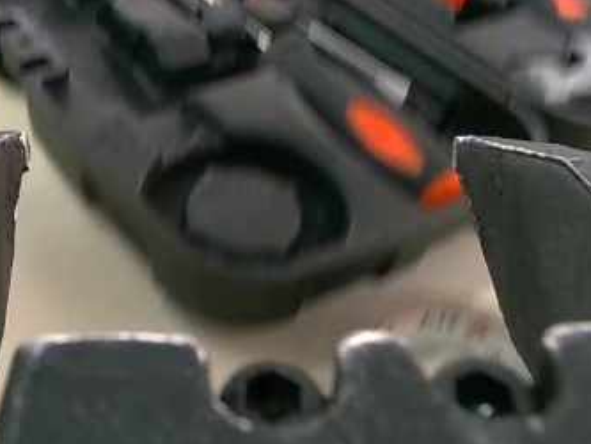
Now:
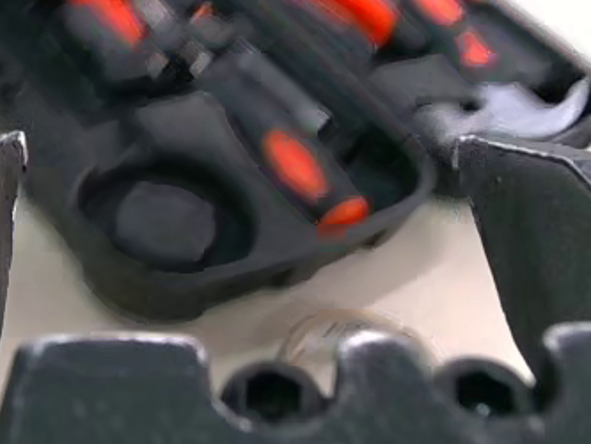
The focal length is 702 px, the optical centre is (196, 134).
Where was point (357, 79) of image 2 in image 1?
[442, 40]
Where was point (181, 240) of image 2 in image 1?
[264, 228]
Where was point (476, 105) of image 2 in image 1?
[579, 57]
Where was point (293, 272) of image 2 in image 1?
[397, 256]
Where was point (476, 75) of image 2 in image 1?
[573, 26]
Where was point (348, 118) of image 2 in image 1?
[437, 83]
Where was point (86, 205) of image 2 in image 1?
[154, 196]
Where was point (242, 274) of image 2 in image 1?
[340, 260]
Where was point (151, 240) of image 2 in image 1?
[229, 231]
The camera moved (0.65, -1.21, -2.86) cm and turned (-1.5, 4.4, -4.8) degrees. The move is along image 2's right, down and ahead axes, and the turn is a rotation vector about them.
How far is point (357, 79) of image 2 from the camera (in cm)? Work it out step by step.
Same point in image 1: (442, 40)
Lens distortion: small
With the camera's turn undone = (442, 40) rotated by (1.5, -4.4, 4.8) degrees = (391, 42)
Parallax in y = 42 - 79 = -37 px
Pixels from centre = 42 - 134 = -92 px
Depth = (focal length · move down - pixels from centre · move ahead) / parallax = (702 · (-1.21) - (-92) · (-2.86)) / (-37) = (-849.42 - 263.12) / (-37) = -1112.54 / (-37) = 30.1 cm
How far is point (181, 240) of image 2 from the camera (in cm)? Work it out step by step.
Same point in image 1: (264, 228)
Lens distortion: small
With the camera's turn undone = (264, 228) rotated by (1.5, -4.4, 4.8) degrees = (203, 212)
Parallax in y = 212 - 240 = -28 px
Pixels from centre = 212 - 134 = 78 px
Depth = (focal length · move down - pixels from centre · move ahead) / parallax = (702 · (-1.21) - 78 · (-2.86)) / (-28) = (-849.42 - (-223.08)) / (-28) = -626.34 / (-28) = 22.4 cm
